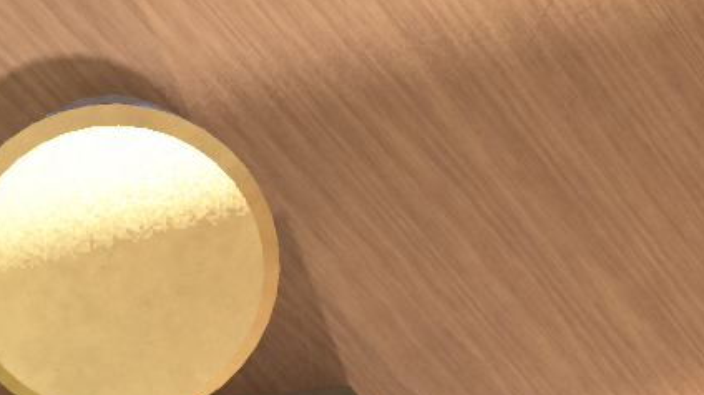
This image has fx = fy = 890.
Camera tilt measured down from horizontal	73°
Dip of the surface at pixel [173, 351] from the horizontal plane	0°
